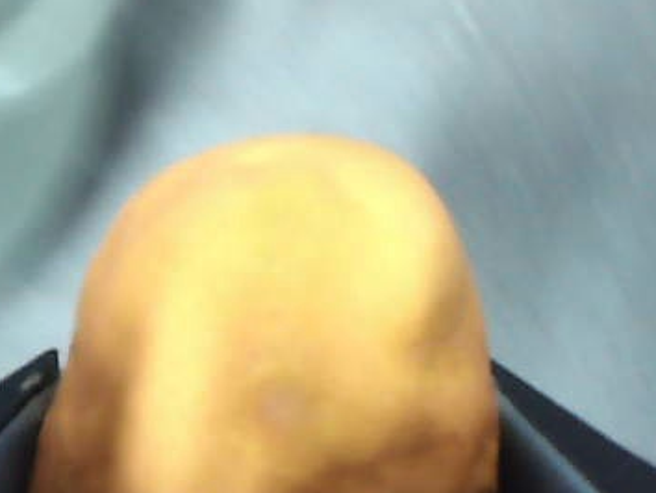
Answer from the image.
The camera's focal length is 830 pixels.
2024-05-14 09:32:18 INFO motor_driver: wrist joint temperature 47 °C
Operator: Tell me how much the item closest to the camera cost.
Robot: I can't tell its price from the photo.
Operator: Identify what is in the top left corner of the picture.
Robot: It's a blurry, pale greenish object with a curved edge, but I can't tell exactly what it is.
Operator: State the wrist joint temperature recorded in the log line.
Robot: The log line records a wrist joint temperature of 47 °C.
Operator: Give the depth of the potato at pixel (265, 382) relative to the camera. (in inches) Just the number.
Robot: 3.4
Operator: What's the length of the vector from the surface at (252, 304) to the surface at (440, 432)? (in inches) Just the number.
Robot: 1.0
Operator: So how far is the surface at (158, 364) from the potato at pixel (265, 382)? (in inches) Just the number.
Robot: 0.5
Operator: How distant is the surface at (145, 212) from the surface at (529, 99)? (in inches) Just the number.
Robot: 8.6
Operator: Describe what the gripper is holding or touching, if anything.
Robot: The gripper appears to be holding a rounded, yellow-orange object with brownish patches.
